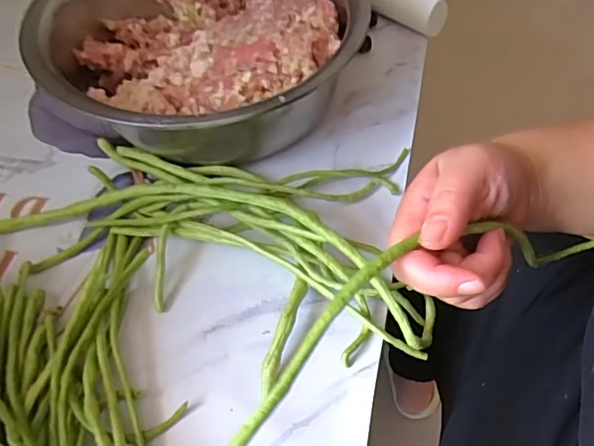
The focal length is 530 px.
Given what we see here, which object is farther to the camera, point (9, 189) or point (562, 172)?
point (9, 189)

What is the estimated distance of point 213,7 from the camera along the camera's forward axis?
672 mm

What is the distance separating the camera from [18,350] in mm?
447

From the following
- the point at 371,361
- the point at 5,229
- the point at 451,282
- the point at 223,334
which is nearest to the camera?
the point at 451,282

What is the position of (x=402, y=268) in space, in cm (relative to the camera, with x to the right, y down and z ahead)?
(5.0, 2.2, 24.4)

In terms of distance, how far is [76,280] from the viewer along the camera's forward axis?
0.53m

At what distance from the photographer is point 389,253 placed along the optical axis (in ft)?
0.79

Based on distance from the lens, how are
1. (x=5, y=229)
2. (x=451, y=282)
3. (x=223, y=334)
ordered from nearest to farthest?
(x=451, y=282) → (x=223, y=334) → (x=5, y=229)

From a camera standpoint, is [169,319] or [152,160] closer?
[169,319]

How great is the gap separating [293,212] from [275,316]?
0.291ft

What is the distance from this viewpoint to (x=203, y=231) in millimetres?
498

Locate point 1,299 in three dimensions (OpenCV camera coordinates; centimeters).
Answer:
(-22.7, 6.6, 47.8)

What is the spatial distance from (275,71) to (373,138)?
0.12 metres

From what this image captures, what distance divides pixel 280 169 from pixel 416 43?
0.24 m

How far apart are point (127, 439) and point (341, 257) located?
211 millimetres

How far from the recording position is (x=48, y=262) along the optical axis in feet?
1.73

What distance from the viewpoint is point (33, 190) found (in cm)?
59.0

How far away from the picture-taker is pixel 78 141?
62.1 centimetres

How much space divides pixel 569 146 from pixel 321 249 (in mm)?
216

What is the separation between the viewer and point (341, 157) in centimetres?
56.2

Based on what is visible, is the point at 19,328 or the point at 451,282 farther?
the point at 19,328

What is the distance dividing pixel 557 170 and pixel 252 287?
0.27 meters

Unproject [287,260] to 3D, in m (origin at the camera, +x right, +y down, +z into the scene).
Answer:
(-0.005, 0.035, 0.470)
